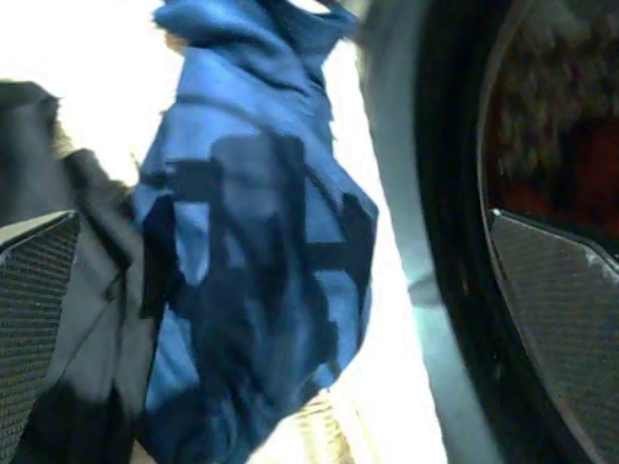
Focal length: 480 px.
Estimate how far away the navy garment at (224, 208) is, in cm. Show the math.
Real size ≈ 12.1 cm
Edges: (136, 212), (373, 203)
Size in the image = √((373 − 136)² + (212 − 203)²) = 237 px
Depth = focal length × real size / size in the image = 480 × 12.1 / 237 = 24.5 cm
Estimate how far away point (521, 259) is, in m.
0.099
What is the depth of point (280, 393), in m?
0.219
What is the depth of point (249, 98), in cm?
23.8
